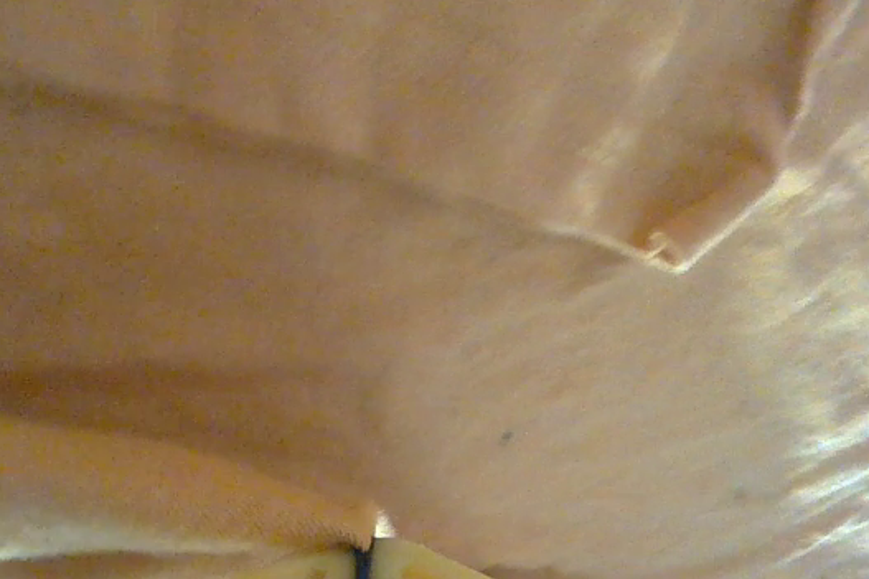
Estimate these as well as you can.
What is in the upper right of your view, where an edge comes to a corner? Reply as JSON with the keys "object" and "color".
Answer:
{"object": "folded corner of cloth-like material", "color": "tan"}
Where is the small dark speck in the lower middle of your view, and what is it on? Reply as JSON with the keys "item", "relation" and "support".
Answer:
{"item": "small dark speck", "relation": "on", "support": "tan fabric-like surface"}
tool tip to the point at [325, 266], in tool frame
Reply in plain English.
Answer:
I can touch the point at [325, 266] with my fingertips by moving 0.7cm left, 2.7cm up and 3.5cm forward.
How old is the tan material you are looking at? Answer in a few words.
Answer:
Can't tell from the photo.
